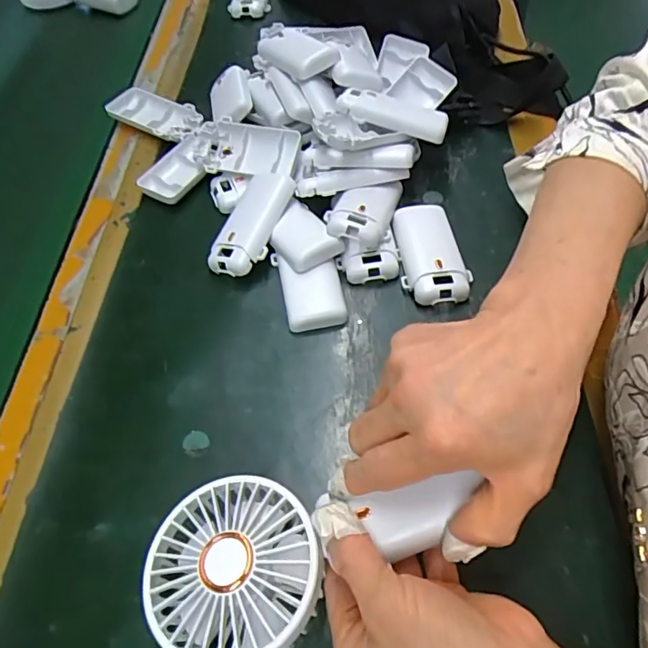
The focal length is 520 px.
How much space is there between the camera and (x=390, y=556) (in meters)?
0.246

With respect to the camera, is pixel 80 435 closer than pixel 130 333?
Yes

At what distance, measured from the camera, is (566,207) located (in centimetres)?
26.6

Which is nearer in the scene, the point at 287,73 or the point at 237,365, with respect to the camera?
the point at 237,365

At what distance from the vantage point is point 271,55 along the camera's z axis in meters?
0.489

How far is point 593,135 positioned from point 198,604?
0.321 m

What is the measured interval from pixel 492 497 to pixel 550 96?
40.1cm

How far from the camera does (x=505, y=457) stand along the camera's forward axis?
21.0cm

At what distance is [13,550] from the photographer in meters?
0.300

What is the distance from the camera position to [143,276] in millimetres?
416

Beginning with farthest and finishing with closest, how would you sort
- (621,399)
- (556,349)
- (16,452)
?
1. (16,452)
2. (621,399)
3. (556,349)

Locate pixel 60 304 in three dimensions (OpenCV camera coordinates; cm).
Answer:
(-20.6, -1.5, 40.3)

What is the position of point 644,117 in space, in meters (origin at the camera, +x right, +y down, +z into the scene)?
(0.173, -0.111, 0.279)

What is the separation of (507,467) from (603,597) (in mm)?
123

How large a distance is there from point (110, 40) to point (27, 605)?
0.783m

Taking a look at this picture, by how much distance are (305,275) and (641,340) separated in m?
0.222

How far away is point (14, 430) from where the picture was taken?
1.124 feet

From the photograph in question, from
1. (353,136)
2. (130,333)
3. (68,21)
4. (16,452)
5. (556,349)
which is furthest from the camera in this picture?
(68,21)

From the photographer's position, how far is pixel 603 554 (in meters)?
0.279

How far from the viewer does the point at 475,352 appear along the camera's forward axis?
0.221m

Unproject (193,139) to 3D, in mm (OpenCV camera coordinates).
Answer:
(-124, -176, 491)

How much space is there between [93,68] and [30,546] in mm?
790

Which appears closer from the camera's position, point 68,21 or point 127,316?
point 127,316
